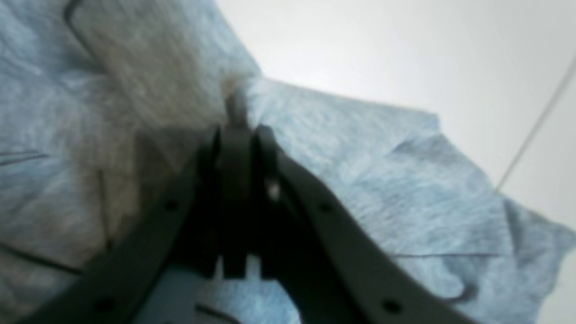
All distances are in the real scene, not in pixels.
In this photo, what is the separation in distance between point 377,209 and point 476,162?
5.2 centimetres

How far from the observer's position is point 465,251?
16.5 cm

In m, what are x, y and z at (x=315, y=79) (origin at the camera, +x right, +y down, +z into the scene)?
(0.011, -0.035, 0.156)

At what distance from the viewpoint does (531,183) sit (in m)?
0.180

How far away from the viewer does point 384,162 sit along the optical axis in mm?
153

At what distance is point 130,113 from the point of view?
132 millimetres

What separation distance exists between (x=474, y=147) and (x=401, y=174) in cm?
4.2

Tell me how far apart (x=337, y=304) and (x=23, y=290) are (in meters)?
0.139

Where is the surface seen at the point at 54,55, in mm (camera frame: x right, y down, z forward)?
(-88, -40, 127)

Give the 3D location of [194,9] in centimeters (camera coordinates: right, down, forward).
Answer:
(-3.5, -5.6, 13.2)

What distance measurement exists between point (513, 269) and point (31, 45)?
8.66 inches

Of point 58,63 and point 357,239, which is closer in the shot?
point 357,239

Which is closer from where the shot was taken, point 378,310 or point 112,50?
point 378,310

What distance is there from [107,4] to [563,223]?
225 millimetres

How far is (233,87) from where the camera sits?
138 mm

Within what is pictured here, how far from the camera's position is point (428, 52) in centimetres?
16.3

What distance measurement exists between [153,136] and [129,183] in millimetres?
21

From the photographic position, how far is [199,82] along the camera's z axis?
5.28 inches

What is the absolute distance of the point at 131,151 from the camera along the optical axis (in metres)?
0.134

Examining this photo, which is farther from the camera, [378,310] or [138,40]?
[138,40]

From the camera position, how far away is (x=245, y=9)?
15.0cm
